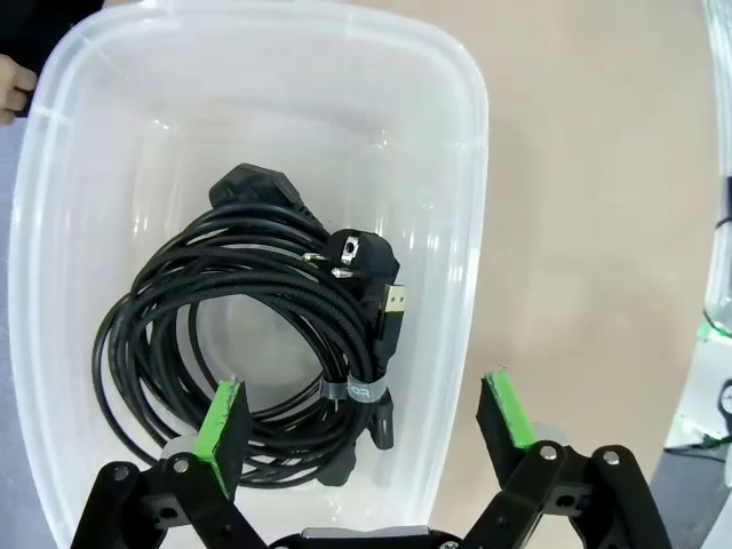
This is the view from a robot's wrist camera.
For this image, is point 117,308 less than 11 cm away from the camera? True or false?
false
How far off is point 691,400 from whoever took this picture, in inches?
roughly 18.3 in
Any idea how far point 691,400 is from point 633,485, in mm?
roughly 590 mm
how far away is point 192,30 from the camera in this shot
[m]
roughly 0.152 m
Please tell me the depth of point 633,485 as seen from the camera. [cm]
roughly 7.5 cm
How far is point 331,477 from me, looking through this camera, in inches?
roughly 9.4 in
